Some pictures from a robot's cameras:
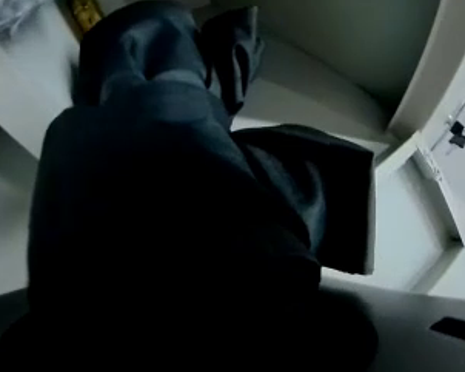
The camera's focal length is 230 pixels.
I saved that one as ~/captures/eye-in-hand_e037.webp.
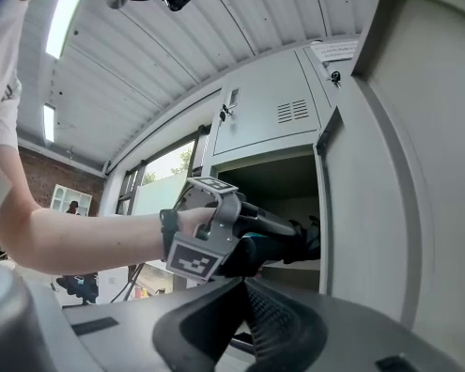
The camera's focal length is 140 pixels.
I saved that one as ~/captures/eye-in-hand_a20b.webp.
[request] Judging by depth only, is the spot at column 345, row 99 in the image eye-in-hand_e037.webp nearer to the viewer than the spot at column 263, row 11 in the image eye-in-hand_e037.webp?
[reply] yes
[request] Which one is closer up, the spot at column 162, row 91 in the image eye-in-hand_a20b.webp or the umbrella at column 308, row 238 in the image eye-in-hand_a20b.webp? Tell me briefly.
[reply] The umbrella at column 308, row 238 in the image eye-in-hand_a20b.webp is the nearer one.
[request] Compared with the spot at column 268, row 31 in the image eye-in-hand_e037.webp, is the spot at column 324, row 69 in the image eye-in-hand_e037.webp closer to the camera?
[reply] yes
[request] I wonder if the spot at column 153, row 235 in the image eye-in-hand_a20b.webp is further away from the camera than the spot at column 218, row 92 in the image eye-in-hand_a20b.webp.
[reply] no
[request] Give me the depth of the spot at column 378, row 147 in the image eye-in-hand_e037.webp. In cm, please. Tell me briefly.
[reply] The spot at column 378, row 147 in the image eye-in-hand_e037.webp sits about 18 cm away.
